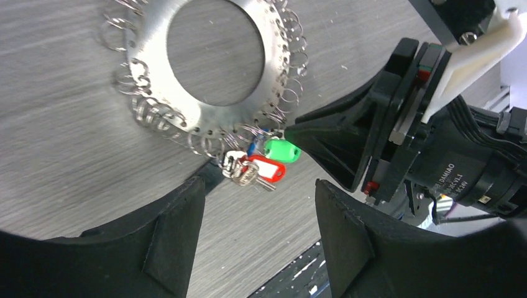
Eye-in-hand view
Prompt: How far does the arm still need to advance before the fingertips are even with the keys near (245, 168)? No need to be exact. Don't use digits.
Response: six centimetres

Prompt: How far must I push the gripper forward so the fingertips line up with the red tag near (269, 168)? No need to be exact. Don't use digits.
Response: seven centimetres

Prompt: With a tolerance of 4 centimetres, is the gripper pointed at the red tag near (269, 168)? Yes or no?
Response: no

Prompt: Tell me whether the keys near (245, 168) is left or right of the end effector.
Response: left

